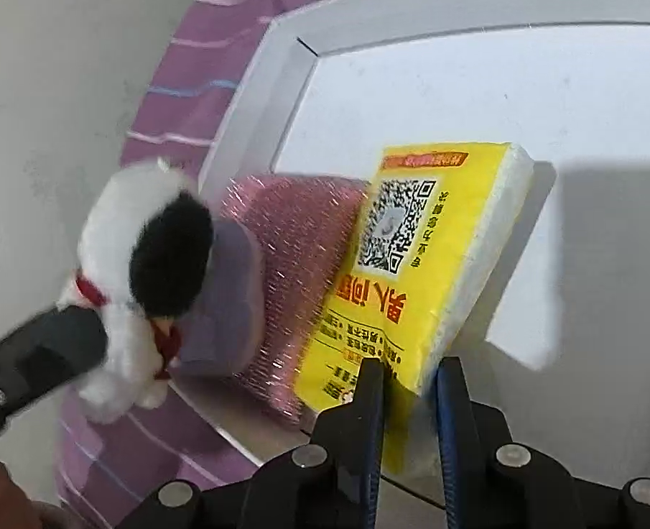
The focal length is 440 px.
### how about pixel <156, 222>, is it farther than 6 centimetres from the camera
yes

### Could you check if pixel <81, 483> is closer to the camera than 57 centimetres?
yes

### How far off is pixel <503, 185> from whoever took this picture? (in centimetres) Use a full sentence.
The distance between the camera and pixel <503, 185> comes out to 11.0 centimetres.

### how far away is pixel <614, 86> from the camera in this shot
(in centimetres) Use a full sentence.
From the viewpoint of this photo, pixel <614, 86> is 11.7 centimetres away.

